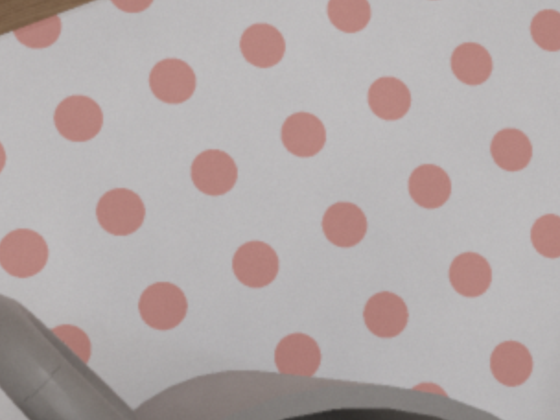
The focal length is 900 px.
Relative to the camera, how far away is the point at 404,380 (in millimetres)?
232

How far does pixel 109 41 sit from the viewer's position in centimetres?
23.2

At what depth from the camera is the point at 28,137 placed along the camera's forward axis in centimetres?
22.4

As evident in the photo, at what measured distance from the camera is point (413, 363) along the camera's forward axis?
23.3 centimetres

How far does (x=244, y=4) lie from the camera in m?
0.240

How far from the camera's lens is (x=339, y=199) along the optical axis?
0.236 m
